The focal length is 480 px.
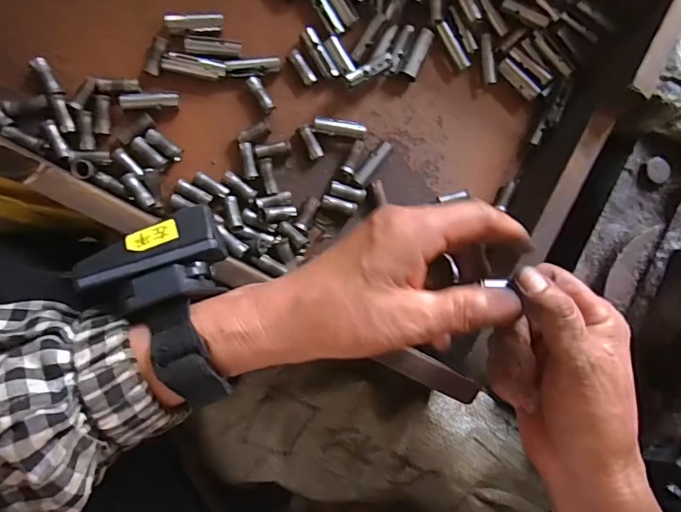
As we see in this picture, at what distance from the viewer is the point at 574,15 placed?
360 mm

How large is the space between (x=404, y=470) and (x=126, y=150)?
0.300 meters

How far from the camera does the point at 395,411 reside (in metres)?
0.364

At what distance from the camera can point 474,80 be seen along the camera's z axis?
1.215 feet

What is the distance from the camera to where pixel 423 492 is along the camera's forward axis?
367 millimetres

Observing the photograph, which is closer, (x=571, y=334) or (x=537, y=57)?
(x=571, y=334)

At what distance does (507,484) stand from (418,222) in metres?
0.252

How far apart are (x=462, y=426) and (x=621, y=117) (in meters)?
0.258

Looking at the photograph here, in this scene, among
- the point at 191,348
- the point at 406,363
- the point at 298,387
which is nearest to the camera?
the point at 191,348

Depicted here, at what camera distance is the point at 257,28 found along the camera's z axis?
0.342 m

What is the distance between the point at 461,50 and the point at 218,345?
27.5 centimetres

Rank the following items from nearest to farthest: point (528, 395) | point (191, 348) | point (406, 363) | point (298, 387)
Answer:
point (191, 348), point (528, 395), point (406, 363), point (298, 387)

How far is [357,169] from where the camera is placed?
35.0 cm

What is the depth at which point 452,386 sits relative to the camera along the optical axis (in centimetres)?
31.7

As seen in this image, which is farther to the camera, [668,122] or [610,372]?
[668,122]

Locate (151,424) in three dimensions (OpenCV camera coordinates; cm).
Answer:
(-9.2, 8.1, 23.3)

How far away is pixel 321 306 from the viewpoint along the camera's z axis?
0.735ft

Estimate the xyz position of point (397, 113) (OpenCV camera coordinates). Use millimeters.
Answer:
(43, -107, 361)

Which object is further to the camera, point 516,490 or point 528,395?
point 516,490

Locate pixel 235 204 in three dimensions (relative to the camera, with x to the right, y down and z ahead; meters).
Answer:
(-0.072, -0.035, 0.332)

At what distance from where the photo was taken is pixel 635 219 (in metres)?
0.358

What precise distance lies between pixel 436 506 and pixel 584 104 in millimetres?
318

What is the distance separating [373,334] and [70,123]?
0.804 feet
